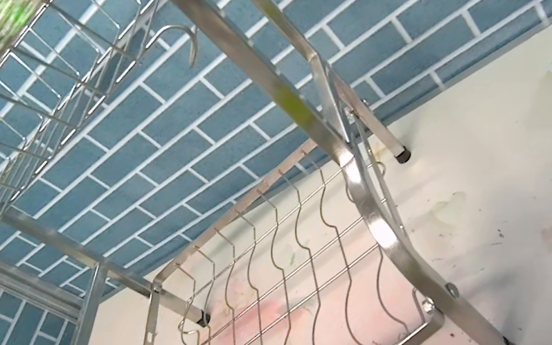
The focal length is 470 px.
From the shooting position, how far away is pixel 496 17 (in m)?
0.484

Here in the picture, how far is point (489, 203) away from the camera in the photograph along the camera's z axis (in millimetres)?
385

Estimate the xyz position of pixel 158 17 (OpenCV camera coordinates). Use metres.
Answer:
(-0.123, -0.156, 0.527)

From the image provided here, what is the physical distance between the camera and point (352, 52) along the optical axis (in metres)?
0.531

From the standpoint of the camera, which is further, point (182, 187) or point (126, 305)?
point (126, 305)

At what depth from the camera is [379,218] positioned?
25.7 cm

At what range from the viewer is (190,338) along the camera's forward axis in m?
0.602

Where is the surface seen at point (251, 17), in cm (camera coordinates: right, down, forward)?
(-2.3, -15.6, 51.7)

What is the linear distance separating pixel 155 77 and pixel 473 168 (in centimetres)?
37.9

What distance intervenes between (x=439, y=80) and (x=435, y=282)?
0.344 metres

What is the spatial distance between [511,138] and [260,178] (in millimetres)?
363

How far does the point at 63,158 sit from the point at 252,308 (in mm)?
349

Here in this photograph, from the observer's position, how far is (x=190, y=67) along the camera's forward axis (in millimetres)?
561

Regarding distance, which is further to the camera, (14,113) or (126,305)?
(126,305)

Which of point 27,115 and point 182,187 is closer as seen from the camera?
point 27,115

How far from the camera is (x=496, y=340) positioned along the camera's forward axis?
0.291 meters

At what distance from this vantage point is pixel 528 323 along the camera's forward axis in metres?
0.308

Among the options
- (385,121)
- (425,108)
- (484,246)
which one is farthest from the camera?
(385,121)

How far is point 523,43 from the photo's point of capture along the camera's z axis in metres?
0.456

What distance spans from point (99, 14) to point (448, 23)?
0.379 meters

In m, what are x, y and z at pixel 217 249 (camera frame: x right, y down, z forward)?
(-0.078, 0.103, 0.674)

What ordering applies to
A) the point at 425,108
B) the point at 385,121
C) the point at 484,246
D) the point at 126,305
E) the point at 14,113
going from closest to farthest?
1. the point at 484,246
2. the point at 425,108
3. the point at 385,121
4. the point at 14,113
5. the point at 126,305

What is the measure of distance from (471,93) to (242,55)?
31.8 centimetres
